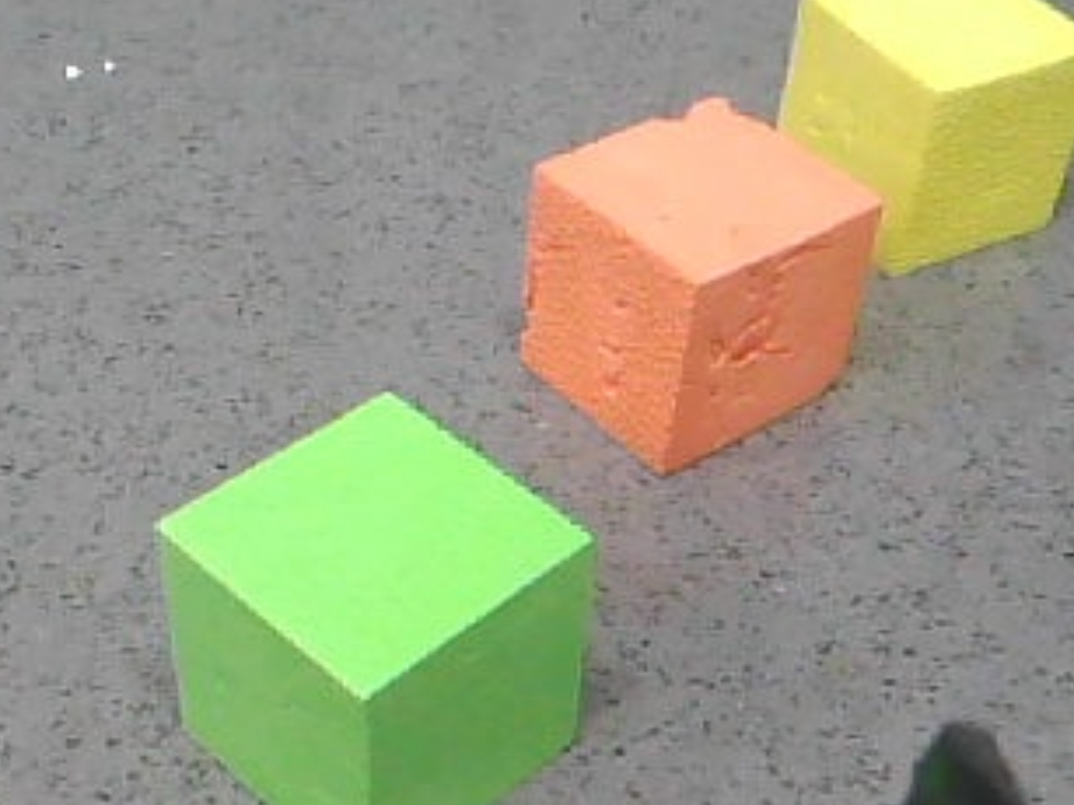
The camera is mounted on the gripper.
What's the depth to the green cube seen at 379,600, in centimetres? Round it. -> roughly 31 cm
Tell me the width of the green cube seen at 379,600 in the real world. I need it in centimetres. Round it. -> roughly 9 cm
